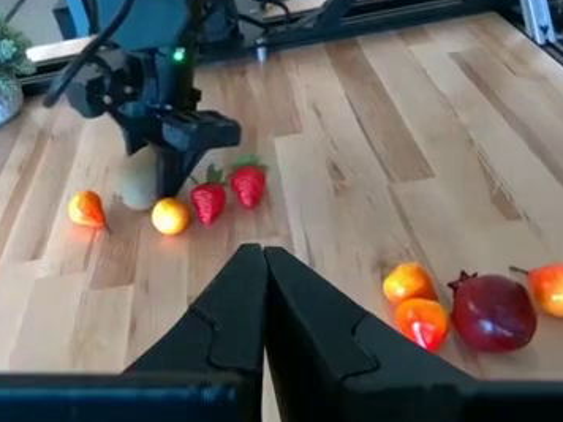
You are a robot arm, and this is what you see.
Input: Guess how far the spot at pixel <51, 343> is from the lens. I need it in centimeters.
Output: approx. 37 centimeters
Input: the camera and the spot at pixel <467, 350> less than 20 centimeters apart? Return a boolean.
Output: false
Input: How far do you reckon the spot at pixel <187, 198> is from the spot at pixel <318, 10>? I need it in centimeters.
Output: approx. 35 centimeters
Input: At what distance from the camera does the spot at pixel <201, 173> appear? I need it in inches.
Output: approx. 20 inches
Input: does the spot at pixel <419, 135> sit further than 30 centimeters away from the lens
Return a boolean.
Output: true
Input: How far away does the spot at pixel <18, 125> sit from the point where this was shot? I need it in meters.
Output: approx. 0.63 meters
